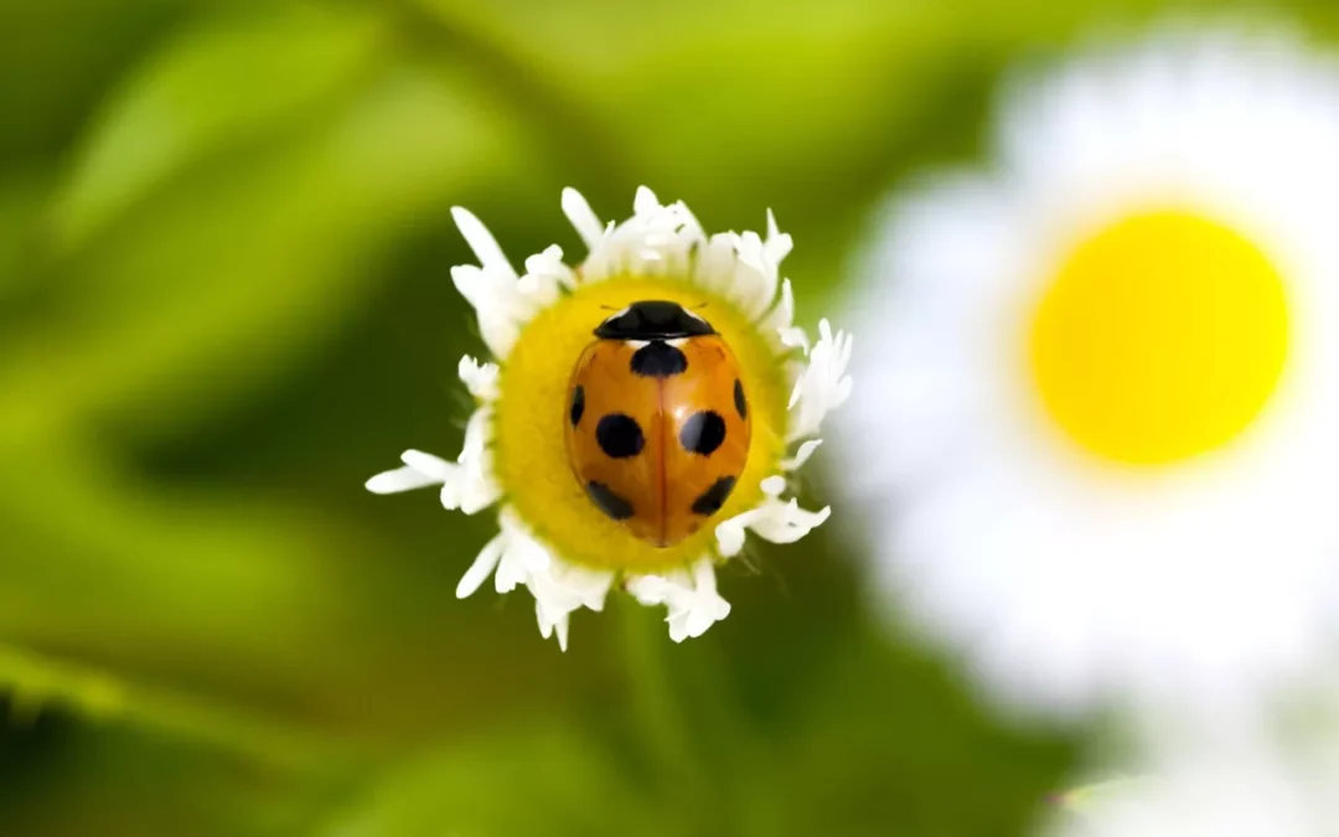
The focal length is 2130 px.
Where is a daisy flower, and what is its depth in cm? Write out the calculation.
Position in the image: (544, 411)
Edge pixels: (503, 590), (769, 213)
Apparent size = sqrt((769 - 503)**2 + (590 - 213)**2) = 461 px
Real size ~ 1.3 cm
Depth = focal length * real size / apparent size = 2130 * 1.3 / 461 = 6.0 cm
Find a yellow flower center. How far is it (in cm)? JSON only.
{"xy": [548, 414], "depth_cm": 6.2}
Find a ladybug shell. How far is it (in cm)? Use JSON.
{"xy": [658, 433], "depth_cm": 6.2}
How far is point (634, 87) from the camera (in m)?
0.09
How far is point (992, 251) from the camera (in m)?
0.09
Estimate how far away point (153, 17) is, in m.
0.09
